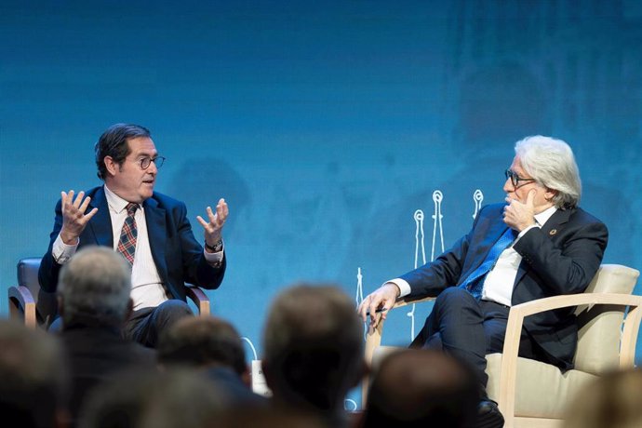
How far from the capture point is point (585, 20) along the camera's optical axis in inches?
456

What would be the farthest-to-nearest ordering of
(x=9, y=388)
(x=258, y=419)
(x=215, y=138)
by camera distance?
(x=215, y=138) > (x=9, y=388) > (x=258, y=419)

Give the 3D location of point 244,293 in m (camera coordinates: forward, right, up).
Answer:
(11.45, -0.41, -0.43)

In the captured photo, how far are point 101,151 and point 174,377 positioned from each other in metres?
6.64

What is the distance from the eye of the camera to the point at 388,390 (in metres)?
3.35

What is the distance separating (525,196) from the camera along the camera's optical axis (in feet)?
29.6

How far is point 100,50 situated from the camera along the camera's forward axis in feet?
36.1

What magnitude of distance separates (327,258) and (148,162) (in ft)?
7.76

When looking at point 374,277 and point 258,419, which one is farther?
point 374,277

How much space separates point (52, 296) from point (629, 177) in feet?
12.6

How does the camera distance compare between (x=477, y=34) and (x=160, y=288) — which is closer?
(x=160, y=288)

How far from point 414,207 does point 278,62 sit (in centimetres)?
107

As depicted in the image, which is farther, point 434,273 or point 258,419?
point 434,273

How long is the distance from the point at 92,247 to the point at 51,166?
5.58 meters

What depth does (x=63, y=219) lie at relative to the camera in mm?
8437

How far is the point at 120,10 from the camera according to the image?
36.2 ft

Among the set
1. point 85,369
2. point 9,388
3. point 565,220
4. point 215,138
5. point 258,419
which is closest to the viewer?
point 258,419

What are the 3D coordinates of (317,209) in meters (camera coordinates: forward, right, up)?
(11.51, -0.02, 0.02)

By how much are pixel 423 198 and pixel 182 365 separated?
24.3ft

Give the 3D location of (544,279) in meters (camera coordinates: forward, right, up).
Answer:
(8.42, 0.88, -0.26)

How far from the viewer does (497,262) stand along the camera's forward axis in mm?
9055

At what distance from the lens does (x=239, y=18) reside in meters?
11.3

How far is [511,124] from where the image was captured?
1159 centimetres
